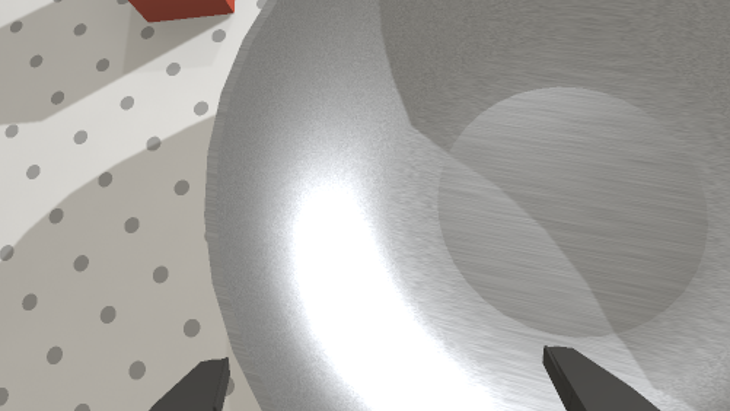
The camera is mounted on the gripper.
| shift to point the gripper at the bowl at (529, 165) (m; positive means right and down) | (0.053, -0.020) |
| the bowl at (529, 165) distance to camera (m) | 0.195 |
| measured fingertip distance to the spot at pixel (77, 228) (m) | 0.139 |
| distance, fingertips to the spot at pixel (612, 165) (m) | 0.103 |
